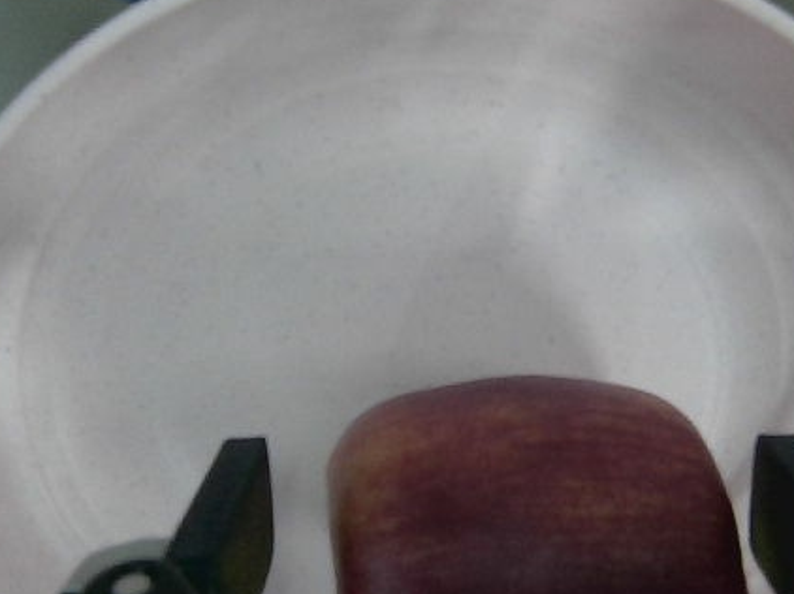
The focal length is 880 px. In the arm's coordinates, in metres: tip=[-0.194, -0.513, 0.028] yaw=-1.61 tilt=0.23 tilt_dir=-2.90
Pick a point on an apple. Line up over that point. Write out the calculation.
Apple: pixel (537, 544)
Going straight down, the gripper lands at: (509, 467)
Offset right in the picture ≈ 0.000 m
Offset up in the picture ≈ 0.013 m, ignoring height (the point only appears below the landing spot because of the viewpoint)
Picture right, in the arm's axes = (cos(yaw), sin(yaw)) = (cos(-1.61), sin(-1.61)) = (-0.039, -0.999)
Picture up, in the arm's axes = (-sin(yaw), cos(yaw)) = (0.999, -0.039)
Move = offset right × picture right + offset up × picture up = 0.000 × (-0.039, -0.999) + 0.013 × (0.999, -0.039) = (0.013, -0.001) m
Goal = tip + move = (-0.194, -0.513) + (0.013, -0.001) = (-0.181, -0.514) m
Length of the move = √(0.013² + (-0.001)²) = 0.013 m
Already lined up (within 0.02 m)? 0.013 < 0.02, so yes
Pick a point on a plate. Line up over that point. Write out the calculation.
Plate: pixel (369, 164)
Going straight down, the gripper lands at: (509, 467)
Offset right in the picture ≈ -0.024 m
Offset up in the picture ≈ 0.050 m
Picture right, in the arm's axes = (cos(yaw), sin(yaw)) = (cos(-1.61), sin(-1.61)) = (-0.039, -0.999)
Picture up, in the arm's axes = (-sin(yaw), cos(yaw)) = (0.999, -0.039)
Move = offset right × picture right + offset up × picture up = -0.024 × (-0.039, -0.999) + 0.050 × (0.999, -0.039) = (0.051, 0.022) m
Goal = tip + move = (-0.194, -0.513) + (0.051, 0.022) = (-0.143, -0.491) m
Length of the move = √(0.051² + 0.022²) = 0.056 m
Already lined up (within 0.02 m)? 0.056 ≥ 0.02, so no
